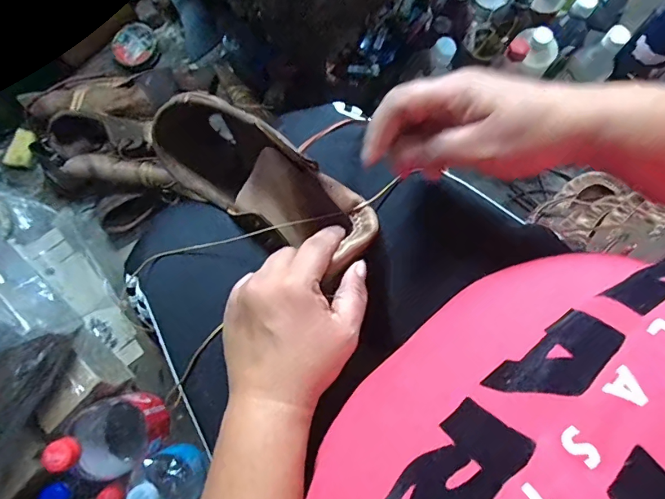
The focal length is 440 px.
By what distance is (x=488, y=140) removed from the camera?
0.249m

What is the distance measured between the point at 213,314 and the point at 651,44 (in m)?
0.850

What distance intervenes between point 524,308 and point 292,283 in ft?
0.449

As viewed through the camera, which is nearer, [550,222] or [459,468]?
[459,468]

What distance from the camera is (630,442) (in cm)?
13.9

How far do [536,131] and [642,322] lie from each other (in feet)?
0.424

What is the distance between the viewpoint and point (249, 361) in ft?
0.929

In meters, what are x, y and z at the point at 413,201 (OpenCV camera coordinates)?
(0.063, -0.037, 0.342)

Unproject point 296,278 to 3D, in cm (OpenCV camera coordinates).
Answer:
(-2.3, 1.8, 28.4)

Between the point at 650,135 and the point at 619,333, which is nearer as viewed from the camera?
the point at 619,333

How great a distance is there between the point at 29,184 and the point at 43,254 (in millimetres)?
156

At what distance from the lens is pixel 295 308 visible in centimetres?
27.8

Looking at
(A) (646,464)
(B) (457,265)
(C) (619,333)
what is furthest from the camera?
(B) (457,265)

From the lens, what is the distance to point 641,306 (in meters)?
0.169

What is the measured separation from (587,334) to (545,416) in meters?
0.039

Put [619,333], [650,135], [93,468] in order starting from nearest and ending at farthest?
[619,333], [650,135], [93,468]

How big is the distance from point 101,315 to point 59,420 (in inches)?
10.36

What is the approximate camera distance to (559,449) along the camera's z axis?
0.490 feet

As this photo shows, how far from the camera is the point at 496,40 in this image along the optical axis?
0.714 meters

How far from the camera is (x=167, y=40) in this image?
2.897 feet

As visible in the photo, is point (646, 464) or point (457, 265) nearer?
point (646, 464)

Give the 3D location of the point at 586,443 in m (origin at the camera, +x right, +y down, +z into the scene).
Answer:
(0.085, 0.064, 0.146)

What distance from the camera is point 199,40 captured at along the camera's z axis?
88.2cm
